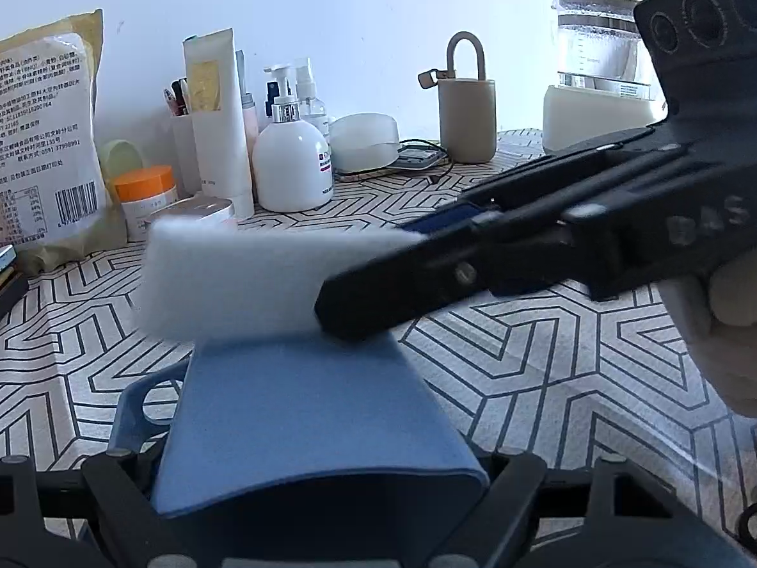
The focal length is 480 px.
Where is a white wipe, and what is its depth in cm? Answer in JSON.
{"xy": [210, 281], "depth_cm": 12.6}
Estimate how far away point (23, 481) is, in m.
0.08
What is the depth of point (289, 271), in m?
0.13
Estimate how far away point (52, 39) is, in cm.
30.7
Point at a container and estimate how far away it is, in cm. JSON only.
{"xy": [146, 189], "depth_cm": 40.1}
